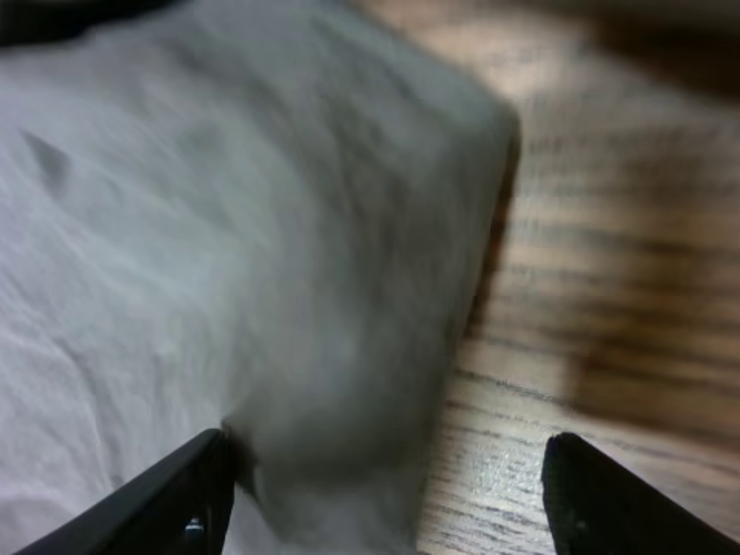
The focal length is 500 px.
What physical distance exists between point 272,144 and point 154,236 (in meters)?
0.048

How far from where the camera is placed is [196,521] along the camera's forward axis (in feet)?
0.267

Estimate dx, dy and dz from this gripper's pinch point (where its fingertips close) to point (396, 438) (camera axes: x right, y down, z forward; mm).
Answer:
(4, 5, 27)

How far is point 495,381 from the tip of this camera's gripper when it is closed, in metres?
0.032

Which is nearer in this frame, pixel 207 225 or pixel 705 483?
pixel 705 483

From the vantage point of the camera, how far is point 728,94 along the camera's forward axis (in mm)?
83

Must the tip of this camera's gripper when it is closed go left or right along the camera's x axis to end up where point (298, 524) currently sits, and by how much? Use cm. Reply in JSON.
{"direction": "left", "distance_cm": 2.3}

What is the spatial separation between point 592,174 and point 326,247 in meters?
0.061

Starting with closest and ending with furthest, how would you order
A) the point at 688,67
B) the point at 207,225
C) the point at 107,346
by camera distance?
the point at 688,67
the point at 207,225
the point at 107,346

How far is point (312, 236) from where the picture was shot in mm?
123

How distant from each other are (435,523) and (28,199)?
157mm

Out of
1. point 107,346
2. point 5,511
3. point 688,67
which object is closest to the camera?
point 688,67

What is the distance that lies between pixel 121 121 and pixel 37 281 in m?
0.068

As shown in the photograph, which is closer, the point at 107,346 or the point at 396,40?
the point at 396,40

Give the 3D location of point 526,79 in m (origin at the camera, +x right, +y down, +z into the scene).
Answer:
(0.030, -0.038, 0.095)

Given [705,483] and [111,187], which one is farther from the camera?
[111,187]

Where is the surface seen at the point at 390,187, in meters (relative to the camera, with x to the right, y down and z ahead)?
(0.005, -0.020, 0.111)

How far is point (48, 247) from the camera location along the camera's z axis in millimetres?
163

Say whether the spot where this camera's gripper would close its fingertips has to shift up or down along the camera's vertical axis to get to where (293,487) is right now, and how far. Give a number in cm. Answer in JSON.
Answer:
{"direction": "down", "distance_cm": 2.2}

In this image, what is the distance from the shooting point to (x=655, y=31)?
0.085 meters

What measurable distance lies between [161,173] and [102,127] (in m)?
0.024

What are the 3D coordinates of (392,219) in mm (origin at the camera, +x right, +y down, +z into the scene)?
(5, -13, 113)

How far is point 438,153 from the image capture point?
10.6cm

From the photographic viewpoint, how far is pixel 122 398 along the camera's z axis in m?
0.165

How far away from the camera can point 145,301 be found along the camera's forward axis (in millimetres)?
150

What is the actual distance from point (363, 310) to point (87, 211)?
93 mm

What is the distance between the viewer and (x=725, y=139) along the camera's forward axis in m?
0.085
